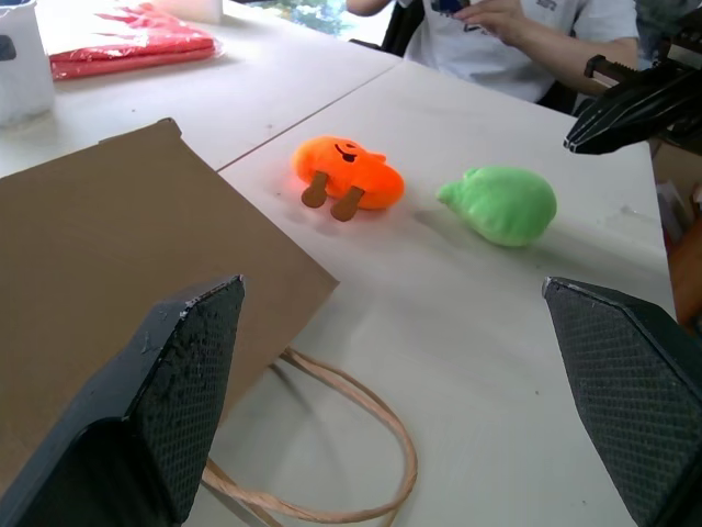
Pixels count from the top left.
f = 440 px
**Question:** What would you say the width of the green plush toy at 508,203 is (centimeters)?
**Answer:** Approx. 8 centimeters

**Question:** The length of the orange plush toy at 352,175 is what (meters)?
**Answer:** Approx. 0.09 meters

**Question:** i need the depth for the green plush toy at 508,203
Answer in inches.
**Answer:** Approx. 14 inches

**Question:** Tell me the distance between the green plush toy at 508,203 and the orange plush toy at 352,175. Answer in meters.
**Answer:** Approx. 0.13 meters

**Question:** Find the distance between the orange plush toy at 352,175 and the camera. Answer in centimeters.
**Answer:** Approx. 34 centimeters

